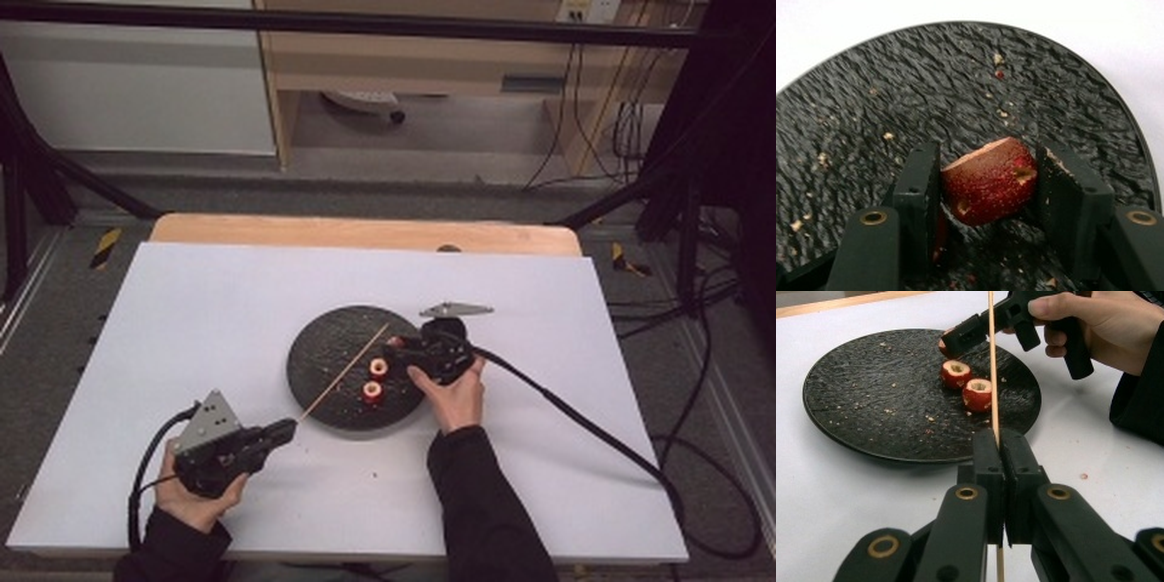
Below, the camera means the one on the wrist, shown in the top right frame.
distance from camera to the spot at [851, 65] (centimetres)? 19.0
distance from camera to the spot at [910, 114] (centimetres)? 16.5
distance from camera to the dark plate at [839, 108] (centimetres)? 17.9
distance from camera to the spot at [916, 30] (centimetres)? 18.7
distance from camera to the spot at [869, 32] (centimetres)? 25.1
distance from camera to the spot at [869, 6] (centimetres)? 27.8
